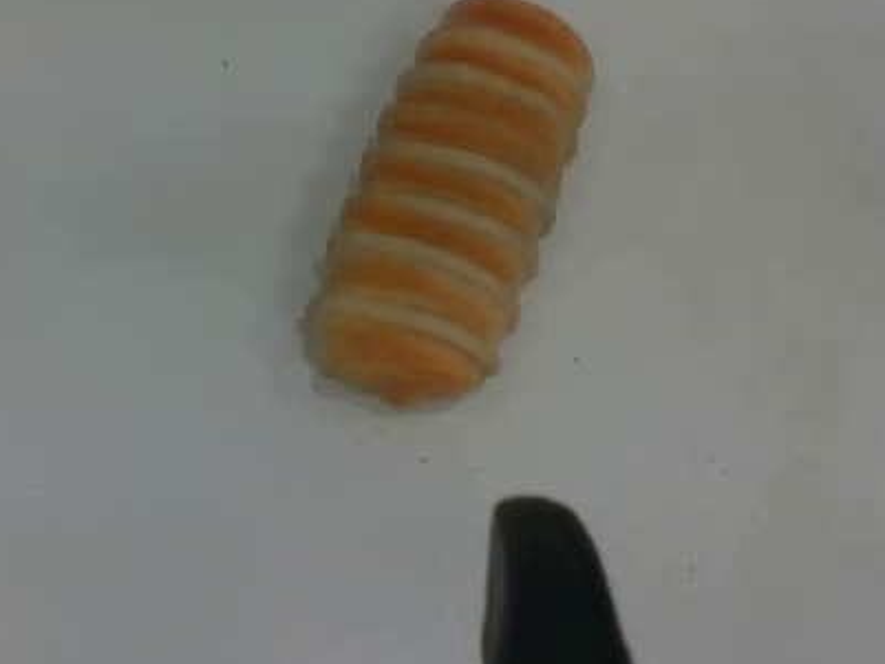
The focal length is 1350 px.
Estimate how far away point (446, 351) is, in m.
0.37
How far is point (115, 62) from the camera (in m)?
0.46
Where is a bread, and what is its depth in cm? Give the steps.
Location: (451, 197)
Opposite edges: (379, 401), (525, 1)
Span in pixels = sqrt((525 - 379)^2 + (401 - 1)^2) = 426 px
Physical span: about 13.0 cm
Depth = focal length * physical span / span in pixels = 1350 * 13.0 / 426 = 41.2 cm
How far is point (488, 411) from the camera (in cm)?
40.7
